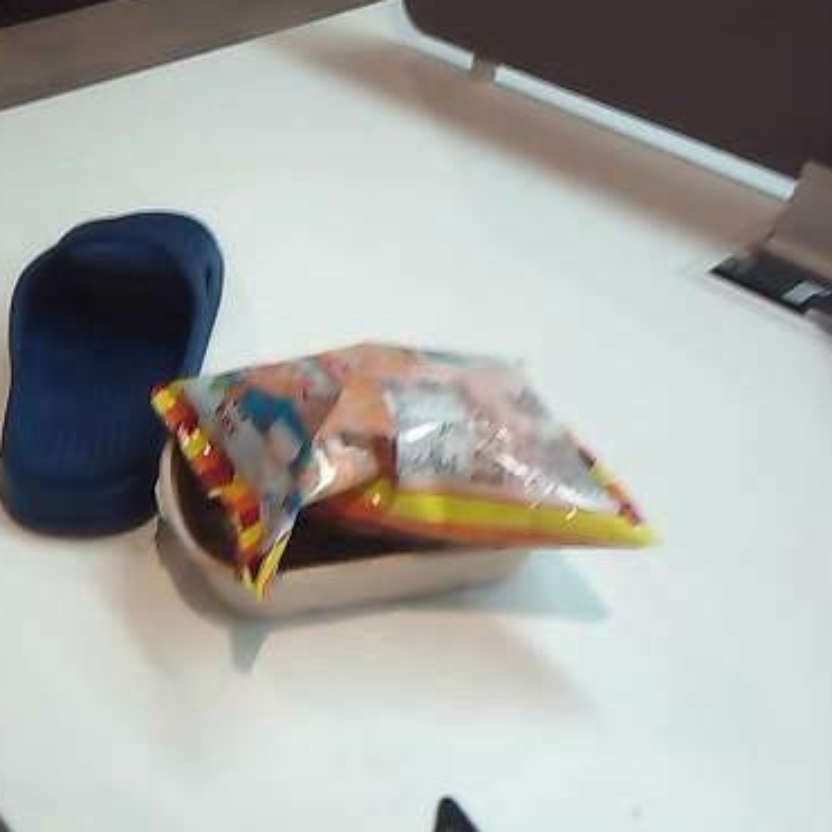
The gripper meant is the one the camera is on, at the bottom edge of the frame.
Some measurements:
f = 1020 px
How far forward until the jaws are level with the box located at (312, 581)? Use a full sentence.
For the fingertips to be even with the box located at (312, 581), the arm must advance 267 mm.
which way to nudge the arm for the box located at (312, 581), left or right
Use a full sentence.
The side of the gripper that the box located at (312, 581) is on is the right.
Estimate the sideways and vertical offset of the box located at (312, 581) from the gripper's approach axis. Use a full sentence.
The sideways and vertical offset from the gripper's axis to the box located at (312, 581) is 22 mm right and 200 mm down.
